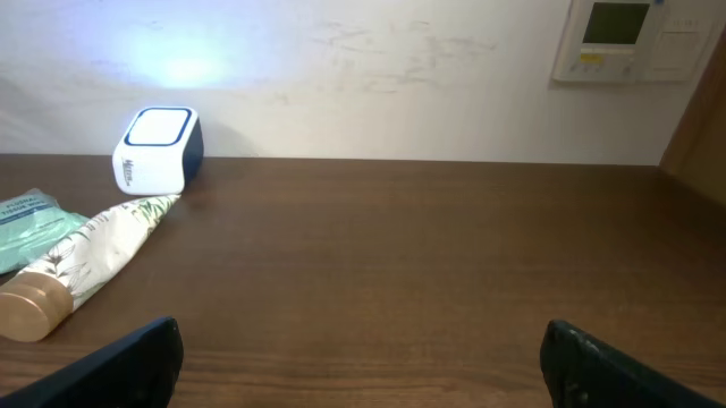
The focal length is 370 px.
how far to the soft green-and-white tissue pack from the fingertips
Tell me briefly.
Answer: The fingertips are 424 millimetres from the soft green-and-white tissue pack.
